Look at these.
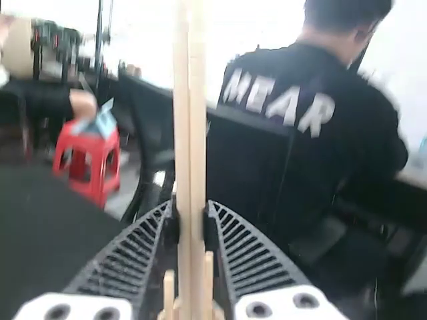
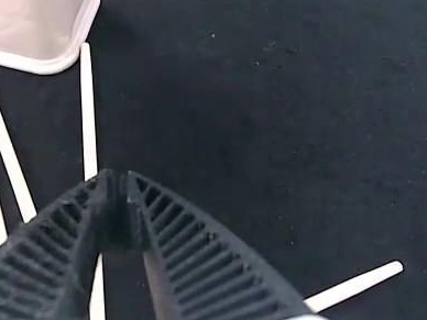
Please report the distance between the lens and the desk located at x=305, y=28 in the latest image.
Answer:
Measured from the camera, the desk located at x=305, y=28 in the latest image is 255 mm away.
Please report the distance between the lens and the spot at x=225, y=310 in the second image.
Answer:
The spot at x=225, y=310 in the second image is at a depth of 91 mm.
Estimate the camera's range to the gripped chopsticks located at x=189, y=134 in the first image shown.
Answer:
The z-distance from the camera to the gripped chopsticks located at x=189, y=134 in the first image shown is 117 mm.
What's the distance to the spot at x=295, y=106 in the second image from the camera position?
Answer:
Relative to the camera, the spot at x=295, y=106 in the second image sits at a depth of 233 mm.
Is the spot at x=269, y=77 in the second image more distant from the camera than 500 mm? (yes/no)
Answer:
no
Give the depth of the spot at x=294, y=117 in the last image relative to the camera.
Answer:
The depth of the spot at x=294, y=117 in the last image is 230 mm.
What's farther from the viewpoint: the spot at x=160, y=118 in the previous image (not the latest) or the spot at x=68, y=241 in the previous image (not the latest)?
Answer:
Checking the spot at x=160, y=118 in the previous image (not the latest) against the spot at x=68, y=241 in the previous image (not the latest), the farther from the camera turns out to be the spot at x=160, y=118 in the previous image (not the latest).
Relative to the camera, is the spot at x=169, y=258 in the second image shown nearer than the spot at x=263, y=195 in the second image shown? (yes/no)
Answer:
yes
